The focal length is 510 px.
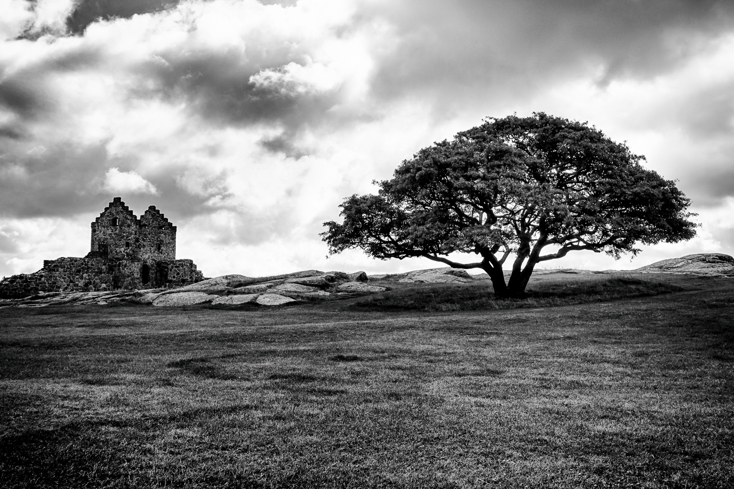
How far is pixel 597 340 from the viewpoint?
21.9 meters

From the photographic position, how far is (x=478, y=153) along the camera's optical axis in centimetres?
3735

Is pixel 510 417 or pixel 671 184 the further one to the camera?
pixel 671 184

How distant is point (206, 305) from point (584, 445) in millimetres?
34995

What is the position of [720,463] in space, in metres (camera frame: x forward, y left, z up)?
(8.83, -6.20, -3.84)

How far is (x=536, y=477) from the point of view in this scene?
829cm

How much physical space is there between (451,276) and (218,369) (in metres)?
45.0

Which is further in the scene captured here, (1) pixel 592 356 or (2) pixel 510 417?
(1) pixel 592 356

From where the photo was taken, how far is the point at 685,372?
638 inches

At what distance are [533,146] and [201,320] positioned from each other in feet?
91.8

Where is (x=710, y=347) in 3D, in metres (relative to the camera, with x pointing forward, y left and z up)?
(19.67, -13.45, -4.03)

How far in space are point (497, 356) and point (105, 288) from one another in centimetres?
5276

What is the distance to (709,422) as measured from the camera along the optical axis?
11.2 m

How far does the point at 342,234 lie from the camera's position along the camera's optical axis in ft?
138

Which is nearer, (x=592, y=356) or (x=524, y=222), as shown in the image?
(x=592, y=356)

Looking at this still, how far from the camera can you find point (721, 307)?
28.4 metres

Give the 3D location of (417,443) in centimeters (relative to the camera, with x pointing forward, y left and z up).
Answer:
(965, -97, -376)

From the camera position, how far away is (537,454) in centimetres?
923

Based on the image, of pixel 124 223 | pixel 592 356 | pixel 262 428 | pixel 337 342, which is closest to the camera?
pixel 262 428

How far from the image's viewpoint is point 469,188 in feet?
121

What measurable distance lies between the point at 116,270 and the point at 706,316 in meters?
58.6

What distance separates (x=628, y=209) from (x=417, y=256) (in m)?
16.6

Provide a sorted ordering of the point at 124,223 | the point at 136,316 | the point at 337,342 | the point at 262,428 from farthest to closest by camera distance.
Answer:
1. the point at 124,223
2. the point at 136,316
3. the point at 337,342
4. the point at 262,428
